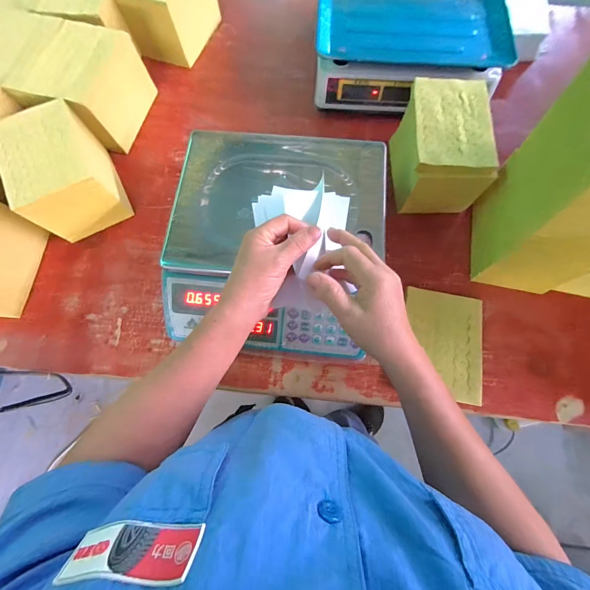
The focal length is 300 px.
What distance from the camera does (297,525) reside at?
0.17 metres

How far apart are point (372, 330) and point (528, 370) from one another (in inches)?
12.61

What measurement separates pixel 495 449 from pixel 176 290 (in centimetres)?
144.6

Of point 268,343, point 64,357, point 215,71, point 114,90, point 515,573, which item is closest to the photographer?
point 515,573

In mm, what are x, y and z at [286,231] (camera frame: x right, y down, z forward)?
(-9, -71, 331)

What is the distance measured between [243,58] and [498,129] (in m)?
0.55

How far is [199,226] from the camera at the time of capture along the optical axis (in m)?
0.41

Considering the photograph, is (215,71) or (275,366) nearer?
(275,366)

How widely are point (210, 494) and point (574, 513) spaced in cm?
173.7

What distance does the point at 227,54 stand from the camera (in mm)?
637

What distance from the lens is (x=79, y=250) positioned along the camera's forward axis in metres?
0.52

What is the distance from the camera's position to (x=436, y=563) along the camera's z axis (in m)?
0.17

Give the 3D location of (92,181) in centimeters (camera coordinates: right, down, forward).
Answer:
(-28.9, -16.2, 42.2)

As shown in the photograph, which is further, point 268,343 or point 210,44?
point 210,44

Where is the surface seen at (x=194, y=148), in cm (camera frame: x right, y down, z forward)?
(-15.1, -22.0, 44.5)

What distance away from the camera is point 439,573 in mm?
164

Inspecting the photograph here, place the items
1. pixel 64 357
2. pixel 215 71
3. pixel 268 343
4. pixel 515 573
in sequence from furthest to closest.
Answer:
pixel 215 71
pixel 64 357
pixel 268 343
pixel 515 573

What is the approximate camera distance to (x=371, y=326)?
0.918ft

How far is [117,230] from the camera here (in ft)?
1.72

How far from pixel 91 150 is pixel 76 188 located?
9.8cm

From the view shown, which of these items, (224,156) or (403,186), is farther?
(403,186)

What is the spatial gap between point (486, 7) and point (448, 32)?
0.08 meters

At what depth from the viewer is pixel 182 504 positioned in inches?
7.09
